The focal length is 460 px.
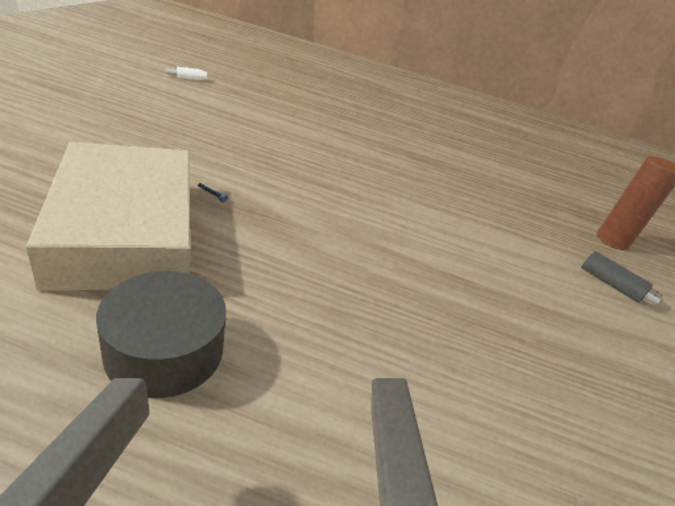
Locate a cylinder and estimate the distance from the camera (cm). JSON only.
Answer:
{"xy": [162, 331], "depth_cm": 17.5}

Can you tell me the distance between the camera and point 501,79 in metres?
0.630

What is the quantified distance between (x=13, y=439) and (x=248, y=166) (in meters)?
0.227

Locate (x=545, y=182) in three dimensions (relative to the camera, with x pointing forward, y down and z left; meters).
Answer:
(0.435, -0.067, -0.197)

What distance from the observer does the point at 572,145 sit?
543mm

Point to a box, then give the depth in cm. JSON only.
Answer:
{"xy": [112, 218], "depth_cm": 21.7}

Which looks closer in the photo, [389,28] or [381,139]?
[381,139]

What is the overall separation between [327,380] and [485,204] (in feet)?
0.755

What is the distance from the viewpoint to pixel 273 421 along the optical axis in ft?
0.595

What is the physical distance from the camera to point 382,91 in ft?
1.817

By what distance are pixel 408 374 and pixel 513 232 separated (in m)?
0.179

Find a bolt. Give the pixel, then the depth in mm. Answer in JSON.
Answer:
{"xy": [220, 196], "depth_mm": 291}

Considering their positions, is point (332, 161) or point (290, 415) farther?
point (332, 161)

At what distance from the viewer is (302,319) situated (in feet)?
0.749

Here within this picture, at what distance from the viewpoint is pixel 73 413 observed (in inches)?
6.59

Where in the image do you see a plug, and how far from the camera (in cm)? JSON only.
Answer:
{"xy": [621, 280], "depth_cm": 30.4}

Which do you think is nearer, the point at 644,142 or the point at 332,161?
the point at 332,161

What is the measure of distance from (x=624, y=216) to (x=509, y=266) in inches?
4.50

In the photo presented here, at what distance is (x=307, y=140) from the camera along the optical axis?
39.8cm

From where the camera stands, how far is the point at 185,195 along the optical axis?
24.4 centimetres

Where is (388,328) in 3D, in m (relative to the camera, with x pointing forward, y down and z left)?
(0.236, 0.039, -0.026)
